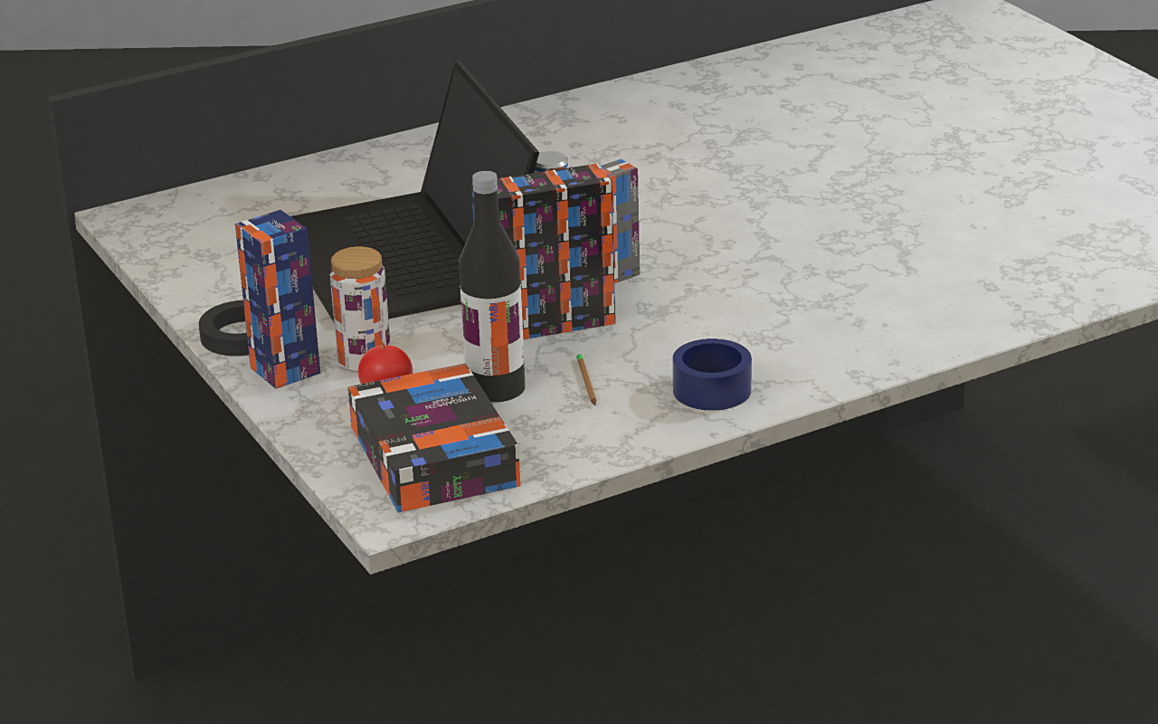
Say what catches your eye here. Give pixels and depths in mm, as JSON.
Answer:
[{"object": "pencil", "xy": [586, 378], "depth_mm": 3236}]

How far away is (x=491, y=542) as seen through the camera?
438.8cm

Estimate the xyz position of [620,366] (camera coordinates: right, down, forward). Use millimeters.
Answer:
(54, 5, 3278)

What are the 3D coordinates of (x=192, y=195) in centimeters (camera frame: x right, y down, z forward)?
(-57.9, -25.0, 376.2)

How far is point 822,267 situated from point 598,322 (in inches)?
13.77

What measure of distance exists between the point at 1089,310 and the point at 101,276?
1.467 metres

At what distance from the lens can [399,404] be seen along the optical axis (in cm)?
309.1

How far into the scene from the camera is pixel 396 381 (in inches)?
123.66

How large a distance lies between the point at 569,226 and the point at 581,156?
57.3 cm

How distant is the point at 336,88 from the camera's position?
3.847 m

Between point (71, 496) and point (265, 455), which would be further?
point (71, 496)

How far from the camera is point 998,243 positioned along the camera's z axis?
3.547m

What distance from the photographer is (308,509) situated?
4.165m

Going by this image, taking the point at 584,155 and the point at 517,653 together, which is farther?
the point at 517,653

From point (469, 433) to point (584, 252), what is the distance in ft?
1.283

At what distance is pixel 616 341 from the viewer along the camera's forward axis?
10.941 feet

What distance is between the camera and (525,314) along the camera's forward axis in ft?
10.920

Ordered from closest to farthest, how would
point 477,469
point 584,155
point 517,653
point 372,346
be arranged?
point 477,469 → point 372,346 → point 584,155 → point 517,653
